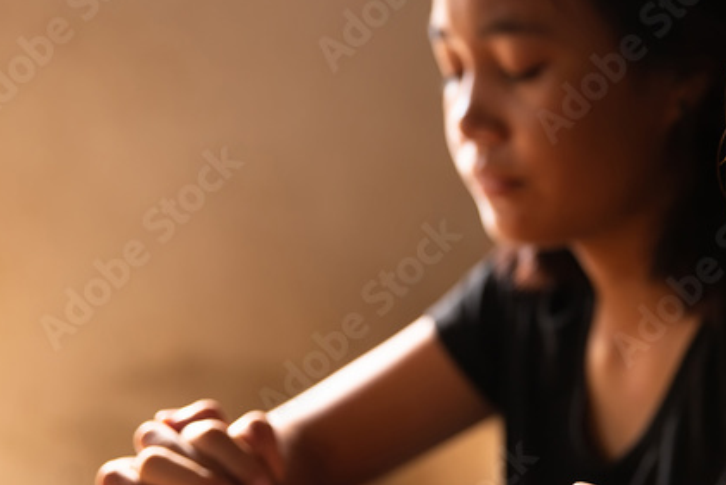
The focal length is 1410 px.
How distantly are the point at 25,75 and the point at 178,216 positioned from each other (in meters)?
0.29

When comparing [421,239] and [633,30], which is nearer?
[633,30]

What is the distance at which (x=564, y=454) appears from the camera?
1402 millimetres

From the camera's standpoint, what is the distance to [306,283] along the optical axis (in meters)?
2.20

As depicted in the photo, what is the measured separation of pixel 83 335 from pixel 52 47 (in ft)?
1.39

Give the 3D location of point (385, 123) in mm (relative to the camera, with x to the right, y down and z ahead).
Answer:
(36, -183, 2194)

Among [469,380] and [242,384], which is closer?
[469,380]

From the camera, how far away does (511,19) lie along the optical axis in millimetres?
1261

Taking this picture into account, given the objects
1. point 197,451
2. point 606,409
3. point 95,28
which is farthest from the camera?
point 95,28

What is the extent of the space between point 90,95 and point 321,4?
365 mm

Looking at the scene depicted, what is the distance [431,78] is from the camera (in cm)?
220

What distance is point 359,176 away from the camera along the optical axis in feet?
7.20

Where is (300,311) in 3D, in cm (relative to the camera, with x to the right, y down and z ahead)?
(-9, 11, 220)

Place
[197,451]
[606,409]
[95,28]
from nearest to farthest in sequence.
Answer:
[197,451] < [606,409] < [95,28]

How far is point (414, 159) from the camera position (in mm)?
2206

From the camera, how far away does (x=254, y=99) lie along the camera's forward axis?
216 cm

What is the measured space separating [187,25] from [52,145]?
26 cm

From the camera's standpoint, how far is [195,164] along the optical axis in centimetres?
216

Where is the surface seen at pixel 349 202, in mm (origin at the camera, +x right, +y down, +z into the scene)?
(-20, -61, 2196)

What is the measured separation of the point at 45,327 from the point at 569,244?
104cm

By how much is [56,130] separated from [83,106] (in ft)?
0.17

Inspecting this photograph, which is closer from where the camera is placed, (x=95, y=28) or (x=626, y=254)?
(x=626, y=254)

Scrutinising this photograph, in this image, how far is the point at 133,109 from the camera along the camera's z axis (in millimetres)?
2137
